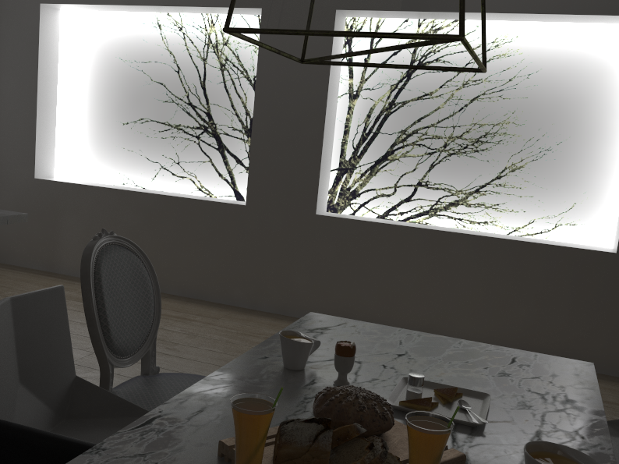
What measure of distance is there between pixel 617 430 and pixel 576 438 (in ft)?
1.91

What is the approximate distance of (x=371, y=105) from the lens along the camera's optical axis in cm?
467

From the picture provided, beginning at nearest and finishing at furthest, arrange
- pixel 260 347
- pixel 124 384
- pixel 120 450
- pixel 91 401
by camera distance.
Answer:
pixel 120 450, pixel 91 401, pixel 260 347, pixel 124 384

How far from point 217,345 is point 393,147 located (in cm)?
182

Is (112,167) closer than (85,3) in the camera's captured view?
No

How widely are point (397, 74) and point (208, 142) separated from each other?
1455 mm

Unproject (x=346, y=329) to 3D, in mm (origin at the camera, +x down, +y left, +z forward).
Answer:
(300, -113, 2122)

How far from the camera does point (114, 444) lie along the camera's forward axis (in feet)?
3.92

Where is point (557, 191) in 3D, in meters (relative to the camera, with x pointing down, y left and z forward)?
(-0.25, -1.53, 4.35)

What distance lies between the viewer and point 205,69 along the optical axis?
504cm

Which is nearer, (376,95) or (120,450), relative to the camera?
(120,450)

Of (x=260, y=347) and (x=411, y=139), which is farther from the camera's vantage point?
(x=411, y=139)

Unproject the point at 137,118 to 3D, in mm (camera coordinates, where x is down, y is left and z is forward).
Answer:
(-862, 1312, 5250)

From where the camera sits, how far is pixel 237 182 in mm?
5034

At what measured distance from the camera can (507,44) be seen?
4.37 m

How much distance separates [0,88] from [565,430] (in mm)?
4886

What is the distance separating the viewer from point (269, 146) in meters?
4.49

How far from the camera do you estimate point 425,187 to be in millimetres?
4604

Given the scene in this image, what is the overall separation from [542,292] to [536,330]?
23 cm

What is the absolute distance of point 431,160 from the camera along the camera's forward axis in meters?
4.58

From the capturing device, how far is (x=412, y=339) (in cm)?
208

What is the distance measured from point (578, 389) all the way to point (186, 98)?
3.94m

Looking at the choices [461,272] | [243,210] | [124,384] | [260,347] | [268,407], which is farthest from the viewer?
[243,210]
